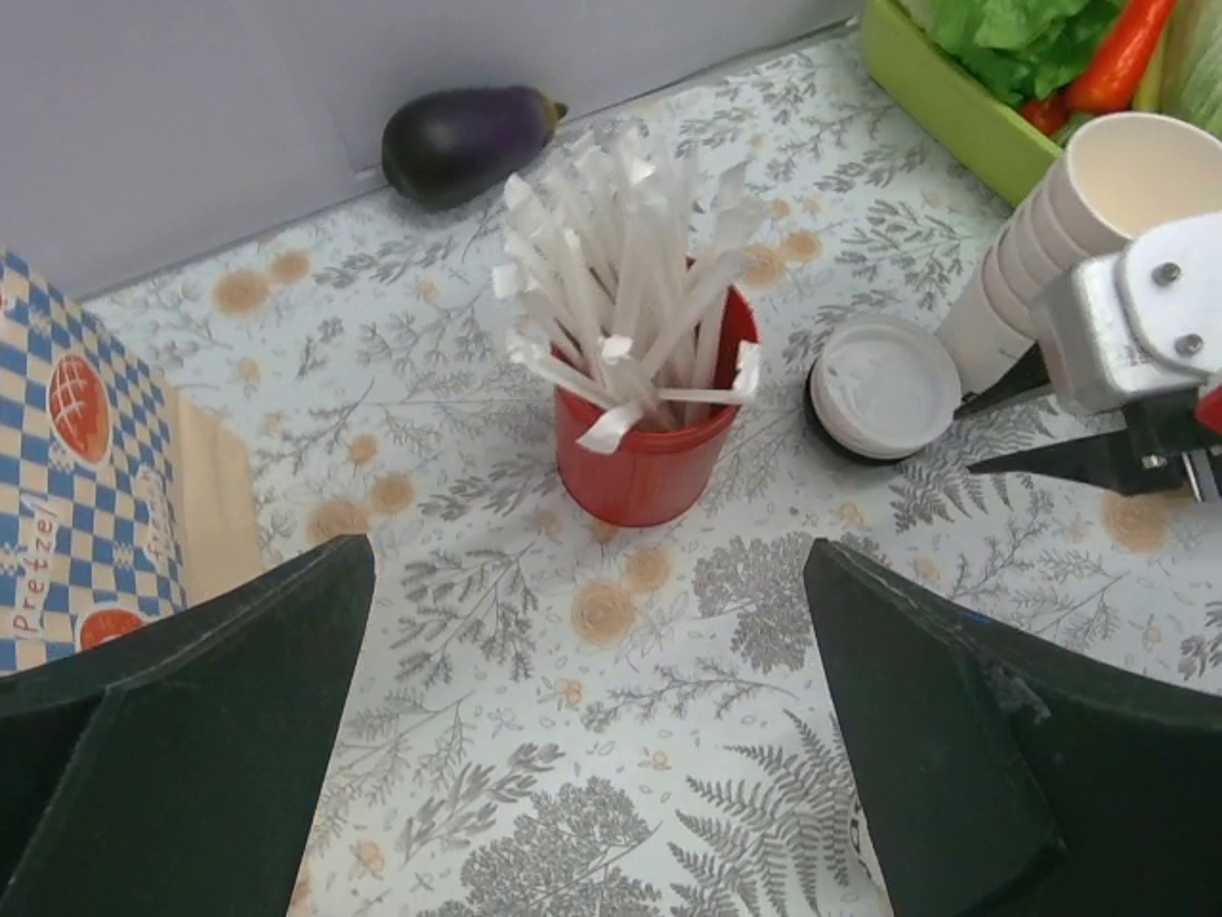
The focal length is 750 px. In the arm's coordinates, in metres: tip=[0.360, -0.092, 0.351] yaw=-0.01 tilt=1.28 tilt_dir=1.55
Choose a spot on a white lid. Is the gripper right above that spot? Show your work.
White lid: at (884, 383)
Spot straight below the gripper: (575, 710)
Gap right in the image ≈ 0.201 m
Gap up in the image ≈ 0.204 m
Image right, in the arm's axes = (cos(yaw), sin(yaw)) = (cos(-0.01), sin(-0.01)) = (1.000, -0.010)
Image up, in the arm's axes = (-sin(yaw), cos(yaw)) = (0.010, 1.000)
Move = gap right · image right + gap up · image up = 0.201 · (1.000, -0.010) + 0.204 · (0.010, 1.000) = (0.203, 0.202) m
New position = tip + move = (0.360, -0.092) + (0.203, 0.202) = (0.563, 0.110) m
Distance to move = √(0.203² + 0.202²) = 0.286 m
Lined up (within 0.02 m)? 0.286 ≥ 0.02, so no
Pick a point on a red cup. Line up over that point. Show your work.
Red cup: at (642, 486)
Spot straight below the gripper: (575, 710)
Gap right in the image ≈ 0.035 m
Gap up in the image ≈ 0.113 m
Image right, in the arm's axes = (cos(yaw), sin(yaw)) = (cos(-0.01), sin(-0.01)) = (1.000, -0.010)
Image up, in the arm's axes = (-sin(yaw), cos(yaw)) = (0.010, 1.000)
Move = gap right · image right + gap up · image up = 0.035 · (1.000, -0.010) + 0.113 · (0.010, 1.000) = (0.036, 0.113) m
New position = tip + move = (0.360, -0.092) + (0.036, 0.113) = (0.396, 0.021) m
Distance to move = √(0.036² + 0.113²) = 0.119 m
Lined up to begin with (within 0.02 m)? 0.119 ≥ 0.02, so no
